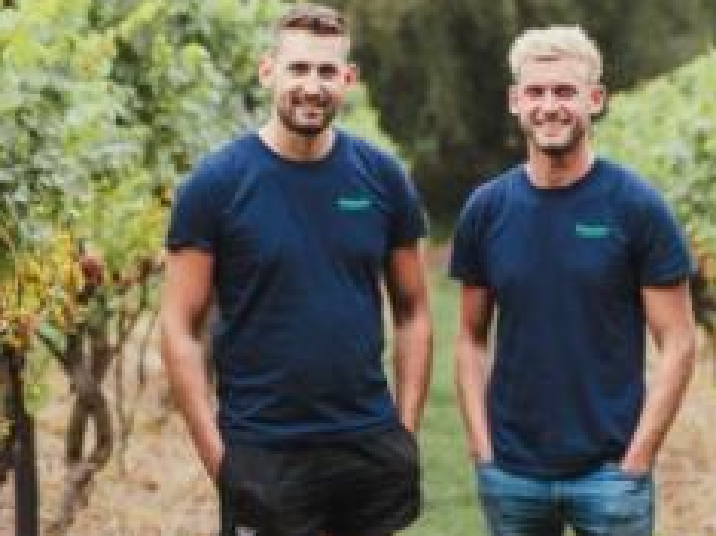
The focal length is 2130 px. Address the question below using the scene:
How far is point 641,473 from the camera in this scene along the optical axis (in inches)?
196

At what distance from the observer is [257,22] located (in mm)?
16302

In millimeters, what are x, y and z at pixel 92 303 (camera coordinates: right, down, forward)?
(-1199, 158, 9666)

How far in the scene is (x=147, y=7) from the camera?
10938 mm

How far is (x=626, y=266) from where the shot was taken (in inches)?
199

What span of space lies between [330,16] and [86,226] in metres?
4.77

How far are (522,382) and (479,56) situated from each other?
3564cm

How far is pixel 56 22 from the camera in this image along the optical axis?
8204mm

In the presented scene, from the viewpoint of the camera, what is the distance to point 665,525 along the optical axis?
11957mm

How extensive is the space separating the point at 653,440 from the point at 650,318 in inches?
13.1

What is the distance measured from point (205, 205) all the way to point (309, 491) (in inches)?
27.7

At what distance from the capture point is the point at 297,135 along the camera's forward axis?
4985 mm

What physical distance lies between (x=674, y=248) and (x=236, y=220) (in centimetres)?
104

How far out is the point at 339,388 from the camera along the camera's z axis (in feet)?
16.2

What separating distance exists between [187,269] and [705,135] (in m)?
10.8

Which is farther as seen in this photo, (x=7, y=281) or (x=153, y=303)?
(x=153, y=303)

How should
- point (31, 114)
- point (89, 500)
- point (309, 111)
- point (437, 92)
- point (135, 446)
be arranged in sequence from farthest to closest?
point (437, 92), point (135, 446), point (89, 500), point (31, 114), point (309, 111)

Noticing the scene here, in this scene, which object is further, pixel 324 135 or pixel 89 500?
pixel 89 500

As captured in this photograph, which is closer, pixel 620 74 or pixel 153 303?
pixel 153 303

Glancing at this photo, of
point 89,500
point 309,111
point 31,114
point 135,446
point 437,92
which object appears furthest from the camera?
point 437,92

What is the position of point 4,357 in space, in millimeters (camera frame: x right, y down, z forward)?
(-1344, 342, 8128)

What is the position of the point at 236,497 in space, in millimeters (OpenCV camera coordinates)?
(-281, 530, 4921)

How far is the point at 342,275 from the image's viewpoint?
196 inches
